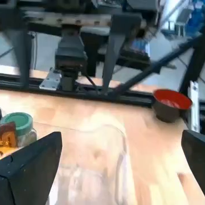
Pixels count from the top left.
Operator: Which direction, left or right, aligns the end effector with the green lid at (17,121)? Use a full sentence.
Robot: Horizontally, the green lid at (17,121) is offset from the gripper to the left.
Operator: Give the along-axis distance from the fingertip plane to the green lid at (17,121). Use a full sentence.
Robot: The approach-axis offset between the TCP and the green lid at (17,121) is 15.0 cm.
